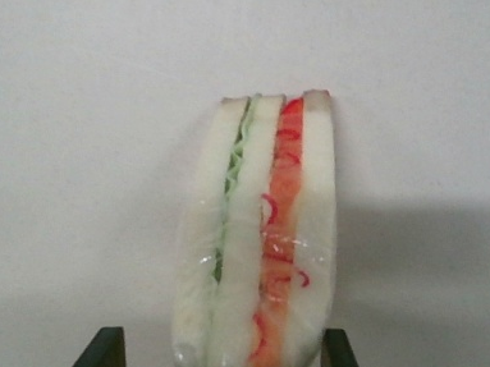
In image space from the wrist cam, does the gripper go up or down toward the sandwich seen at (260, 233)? up
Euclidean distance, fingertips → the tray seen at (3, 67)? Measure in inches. 6.1 inches
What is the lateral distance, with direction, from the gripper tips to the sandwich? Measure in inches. right by 0.5 inches
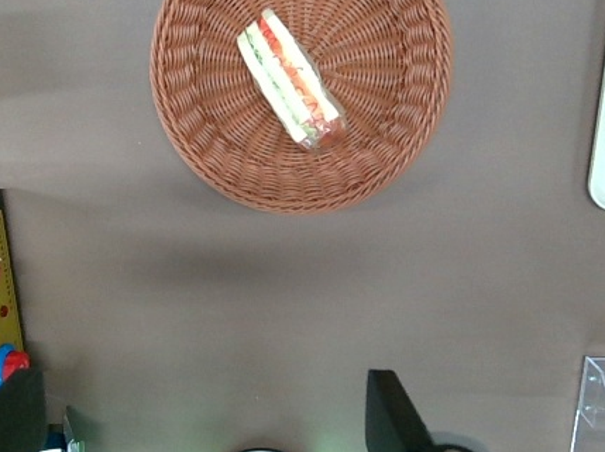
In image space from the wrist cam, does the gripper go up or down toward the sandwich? up
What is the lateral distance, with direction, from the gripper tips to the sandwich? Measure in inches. right by 2.0 inches
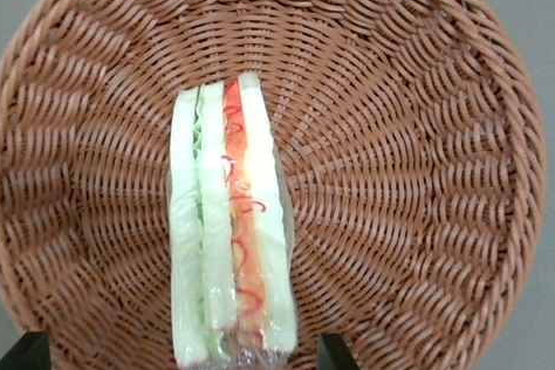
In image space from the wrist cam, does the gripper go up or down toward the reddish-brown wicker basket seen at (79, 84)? up
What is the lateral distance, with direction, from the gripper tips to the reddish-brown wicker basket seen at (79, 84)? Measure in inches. left by 2.7 inches
